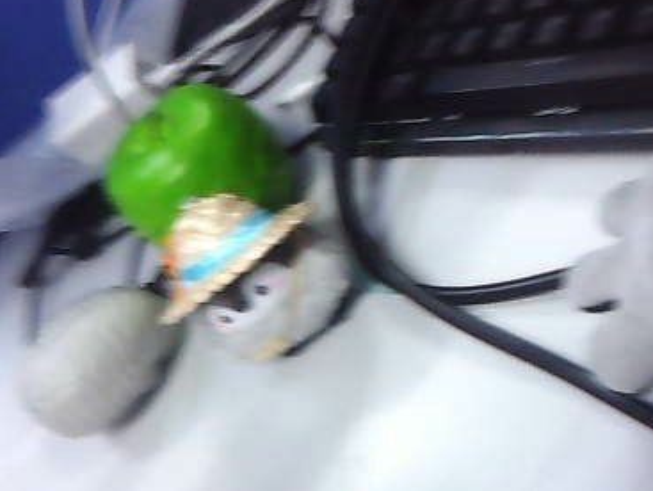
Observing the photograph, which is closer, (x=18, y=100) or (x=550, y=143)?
(x=550, y=143)

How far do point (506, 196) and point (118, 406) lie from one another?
197mm

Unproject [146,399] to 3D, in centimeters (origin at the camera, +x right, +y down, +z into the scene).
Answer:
(-8.4, 7.3, 39.6)

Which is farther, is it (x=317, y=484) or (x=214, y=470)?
(x=214, y=470)

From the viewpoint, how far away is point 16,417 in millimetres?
455

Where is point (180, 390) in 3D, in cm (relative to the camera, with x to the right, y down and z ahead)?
(-6.7, 6.7, 38.4)

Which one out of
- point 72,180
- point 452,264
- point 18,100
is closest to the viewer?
point 452,264

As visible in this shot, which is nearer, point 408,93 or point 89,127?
point 408,93

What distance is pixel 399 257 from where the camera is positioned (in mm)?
340

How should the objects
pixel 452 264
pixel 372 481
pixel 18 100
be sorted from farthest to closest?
pixel 18 100 > pixel 452 264 > pixel 372 481

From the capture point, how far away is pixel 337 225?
1.202ft

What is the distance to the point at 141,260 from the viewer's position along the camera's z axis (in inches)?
17.98

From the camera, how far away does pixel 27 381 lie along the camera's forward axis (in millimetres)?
374

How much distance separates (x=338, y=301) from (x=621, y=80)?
142mm

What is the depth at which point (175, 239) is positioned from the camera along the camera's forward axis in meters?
0.33

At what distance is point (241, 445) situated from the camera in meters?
0.34

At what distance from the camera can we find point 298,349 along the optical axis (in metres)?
0.35

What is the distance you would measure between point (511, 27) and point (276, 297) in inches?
5.58

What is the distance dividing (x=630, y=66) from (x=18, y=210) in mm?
363

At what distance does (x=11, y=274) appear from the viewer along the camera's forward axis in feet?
1.78

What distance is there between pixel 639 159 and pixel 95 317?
0.793 ft

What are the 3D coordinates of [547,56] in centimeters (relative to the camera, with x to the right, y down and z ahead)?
(8.2, -7.1, 29.5)

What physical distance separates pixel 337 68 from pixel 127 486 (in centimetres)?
21.1
